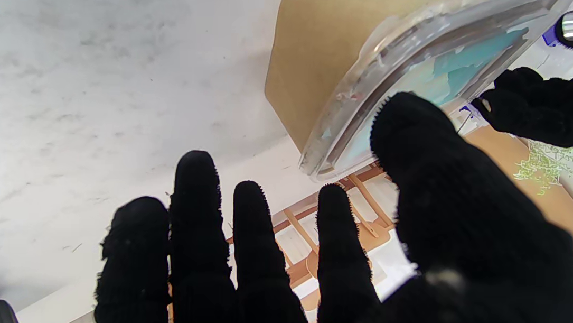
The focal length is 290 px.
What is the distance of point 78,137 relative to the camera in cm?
13.4

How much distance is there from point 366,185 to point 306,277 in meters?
0.246

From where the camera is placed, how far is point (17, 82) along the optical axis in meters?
0.102

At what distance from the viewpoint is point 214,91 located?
0.160 m

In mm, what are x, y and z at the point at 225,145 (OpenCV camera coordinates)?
(-44, -12, 210)

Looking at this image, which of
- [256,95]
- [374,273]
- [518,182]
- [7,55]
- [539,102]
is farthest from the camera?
[518,182]

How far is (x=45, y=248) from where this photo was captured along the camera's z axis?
190mm

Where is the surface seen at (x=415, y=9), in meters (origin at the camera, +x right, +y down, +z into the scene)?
(0.046, -0.054, 0.101)

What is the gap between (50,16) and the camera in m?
0.092

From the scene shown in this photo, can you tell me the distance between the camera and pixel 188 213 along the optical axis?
4.02 inches

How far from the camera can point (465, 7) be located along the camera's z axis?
0.104 metres

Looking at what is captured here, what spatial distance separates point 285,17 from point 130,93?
8.0 centimetres

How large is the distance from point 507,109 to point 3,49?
0.976ft

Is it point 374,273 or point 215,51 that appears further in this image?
point 374,273

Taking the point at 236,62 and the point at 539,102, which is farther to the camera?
the point at 539,102

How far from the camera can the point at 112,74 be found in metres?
0.119

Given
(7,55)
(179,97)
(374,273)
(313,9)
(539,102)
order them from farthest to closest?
(374,273)
(539,102)
(179,97)
(313,9)
(7,55)

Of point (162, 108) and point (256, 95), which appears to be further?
point (256, 95)

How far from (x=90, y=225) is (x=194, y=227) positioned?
0.473 feet

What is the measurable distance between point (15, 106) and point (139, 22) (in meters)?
0.057

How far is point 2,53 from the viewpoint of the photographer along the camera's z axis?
0.304ft

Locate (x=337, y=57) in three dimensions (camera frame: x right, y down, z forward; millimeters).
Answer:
(21, -43, 118)

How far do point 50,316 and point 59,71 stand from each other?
303 millimetres
